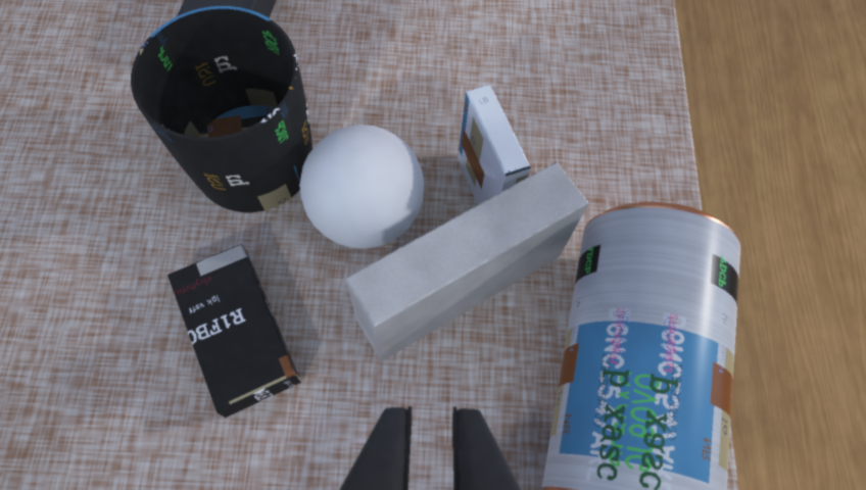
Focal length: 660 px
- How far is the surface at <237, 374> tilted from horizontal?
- 0 degrees
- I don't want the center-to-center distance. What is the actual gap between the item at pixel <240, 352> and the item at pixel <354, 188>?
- 3.4 centimetres
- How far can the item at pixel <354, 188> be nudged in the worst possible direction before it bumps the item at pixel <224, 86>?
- 0.6 centimetres
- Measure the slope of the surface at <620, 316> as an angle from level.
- 36 degrees
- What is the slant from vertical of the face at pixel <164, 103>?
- 2 degrees
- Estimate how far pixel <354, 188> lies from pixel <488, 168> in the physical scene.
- 6.1 centimetres
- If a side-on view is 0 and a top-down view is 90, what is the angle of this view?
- 67 degrees
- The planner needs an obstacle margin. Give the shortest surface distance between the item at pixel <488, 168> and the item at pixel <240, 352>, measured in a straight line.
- 11.1 centimetres
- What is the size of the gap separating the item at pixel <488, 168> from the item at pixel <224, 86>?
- 7.2 centimetres
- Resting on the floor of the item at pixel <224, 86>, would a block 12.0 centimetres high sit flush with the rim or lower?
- no
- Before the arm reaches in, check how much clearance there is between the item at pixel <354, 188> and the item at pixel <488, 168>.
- 2.6 centimetres
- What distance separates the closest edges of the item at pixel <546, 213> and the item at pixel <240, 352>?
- 3.4 centimetres
